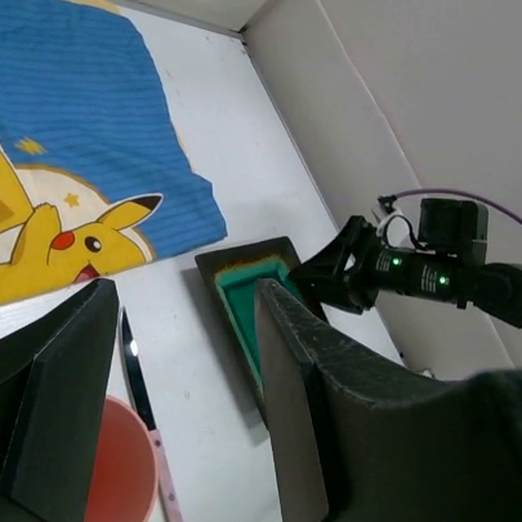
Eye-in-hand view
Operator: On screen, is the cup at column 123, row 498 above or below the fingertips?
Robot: The cup at column 123, row 498 appears below the fingertips in the shot.
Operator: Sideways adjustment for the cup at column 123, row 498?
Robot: I'd say 43 mm to the left.
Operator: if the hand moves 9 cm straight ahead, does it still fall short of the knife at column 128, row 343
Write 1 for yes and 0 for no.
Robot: 1
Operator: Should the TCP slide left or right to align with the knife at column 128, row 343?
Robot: Left, that's it.
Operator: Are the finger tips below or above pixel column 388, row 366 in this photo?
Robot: In the photo, the finger tips are above pixel column 388, row 366.
